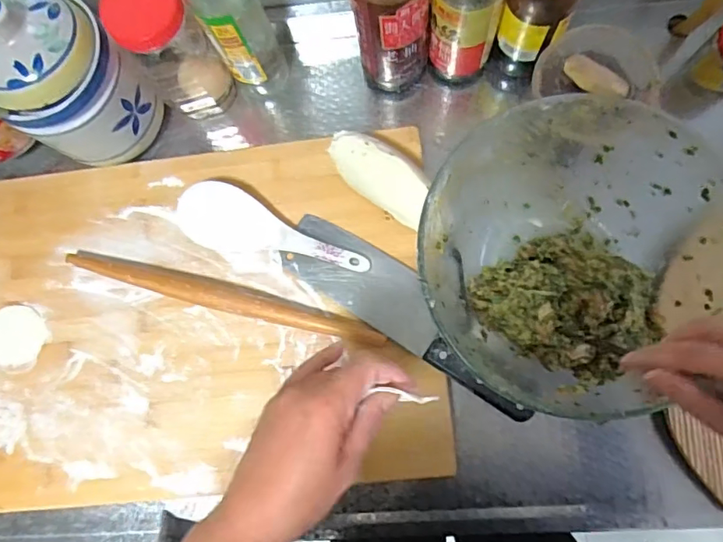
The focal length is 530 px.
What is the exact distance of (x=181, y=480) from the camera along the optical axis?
539 mm

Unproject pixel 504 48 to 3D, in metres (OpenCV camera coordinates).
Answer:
(0.147, -0.229, 0.545)

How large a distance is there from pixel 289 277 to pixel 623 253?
34.3 cm

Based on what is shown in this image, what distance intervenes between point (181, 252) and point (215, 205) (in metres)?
0.07

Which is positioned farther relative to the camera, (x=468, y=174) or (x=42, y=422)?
(x=42, y=422)

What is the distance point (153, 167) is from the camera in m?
0.58

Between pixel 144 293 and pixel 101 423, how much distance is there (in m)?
0.14

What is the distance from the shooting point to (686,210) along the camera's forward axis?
1.545 ft

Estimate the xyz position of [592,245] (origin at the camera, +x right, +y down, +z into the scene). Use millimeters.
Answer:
(234, -26, 535)

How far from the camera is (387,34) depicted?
1.568 ft

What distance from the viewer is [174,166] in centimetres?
57.3

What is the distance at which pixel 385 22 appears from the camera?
45.8 centimetres

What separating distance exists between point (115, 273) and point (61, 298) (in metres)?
0.08

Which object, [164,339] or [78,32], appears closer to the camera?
[78,32]

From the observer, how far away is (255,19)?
492 millimetres

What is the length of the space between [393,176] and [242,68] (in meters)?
0.20

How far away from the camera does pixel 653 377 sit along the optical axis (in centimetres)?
32.5

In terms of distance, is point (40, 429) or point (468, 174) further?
point (40, 429)

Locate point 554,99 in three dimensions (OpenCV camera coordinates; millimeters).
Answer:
(163, -145, 447)

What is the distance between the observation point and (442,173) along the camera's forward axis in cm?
45.4

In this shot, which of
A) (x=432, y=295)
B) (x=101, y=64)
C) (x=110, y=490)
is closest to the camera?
(x=432, y=295)

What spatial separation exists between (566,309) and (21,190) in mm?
601

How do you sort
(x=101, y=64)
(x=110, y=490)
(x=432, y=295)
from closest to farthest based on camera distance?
(x=432, y=295) < (x=101, y=64) < (x=110, y=490)
